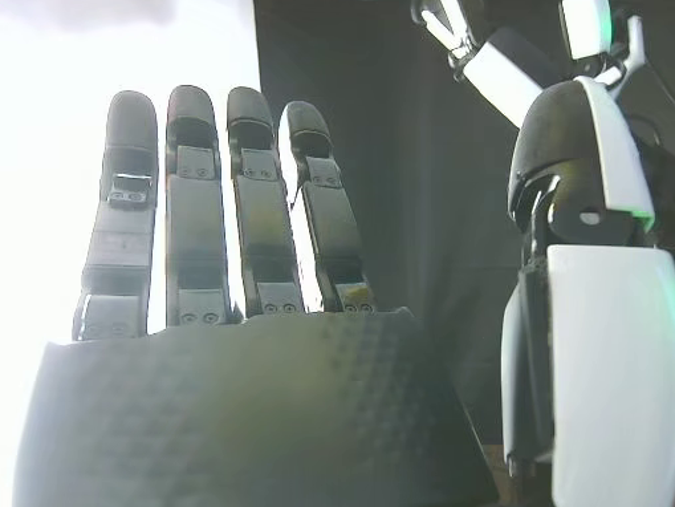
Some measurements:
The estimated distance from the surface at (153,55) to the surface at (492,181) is 610 mm.
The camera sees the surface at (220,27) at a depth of 473 mm.
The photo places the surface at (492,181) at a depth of 806 mm.
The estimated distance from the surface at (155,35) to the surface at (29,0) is 106 mm.
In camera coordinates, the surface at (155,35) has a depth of 417 mm.
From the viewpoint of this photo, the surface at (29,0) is 333 mm away.
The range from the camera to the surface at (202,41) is 456 mm.
